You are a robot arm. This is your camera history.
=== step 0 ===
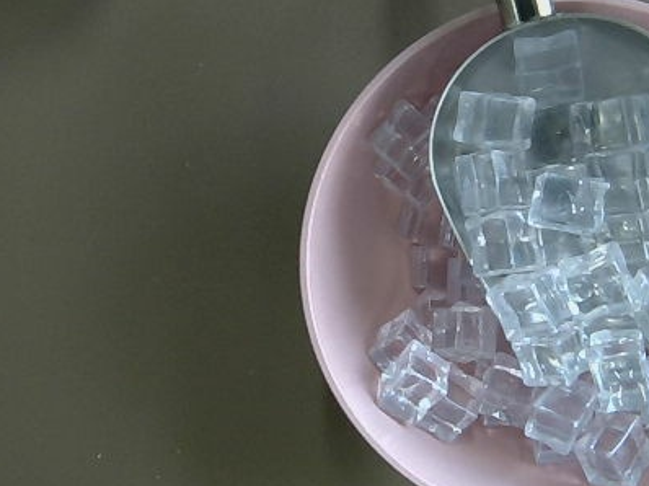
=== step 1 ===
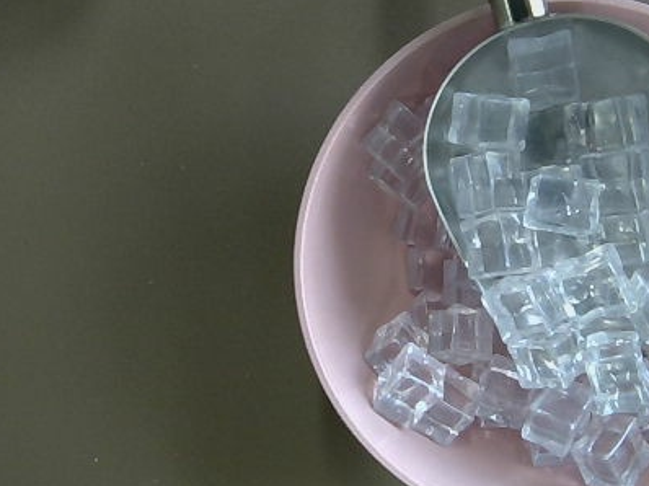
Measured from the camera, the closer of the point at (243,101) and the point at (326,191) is the point at (326,191).
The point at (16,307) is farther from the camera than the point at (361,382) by 9 cm.
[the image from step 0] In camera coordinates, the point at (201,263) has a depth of 39 cm.
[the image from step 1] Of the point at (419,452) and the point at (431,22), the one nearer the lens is the point at (419,452).
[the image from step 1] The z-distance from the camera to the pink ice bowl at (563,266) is 28 cm.
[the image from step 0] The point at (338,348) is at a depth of 30 cm.
